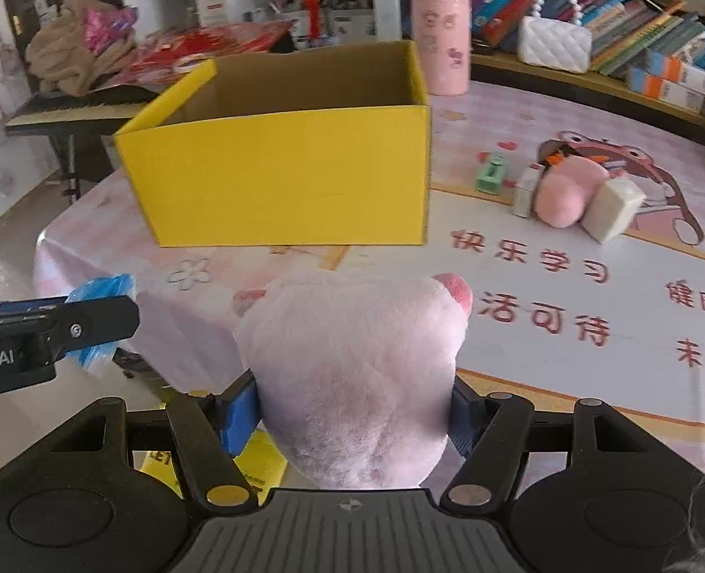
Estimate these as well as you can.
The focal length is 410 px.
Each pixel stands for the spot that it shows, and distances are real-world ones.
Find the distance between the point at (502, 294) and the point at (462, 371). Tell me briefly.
roughly 75 mm
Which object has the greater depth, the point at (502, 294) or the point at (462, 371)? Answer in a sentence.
The farther one is the point at (502, 294).
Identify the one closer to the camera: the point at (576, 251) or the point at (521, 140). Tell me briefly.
Closer: the point at (576, 251)
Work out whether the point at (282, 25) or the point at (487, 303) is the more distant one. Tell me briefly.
The point at (282, 25), I'd say.
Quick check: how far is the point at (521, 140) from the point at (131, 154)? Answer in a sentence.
It comes to 428 mm.
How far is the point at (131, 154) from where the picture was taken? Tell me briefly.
Roughly 278 mm.
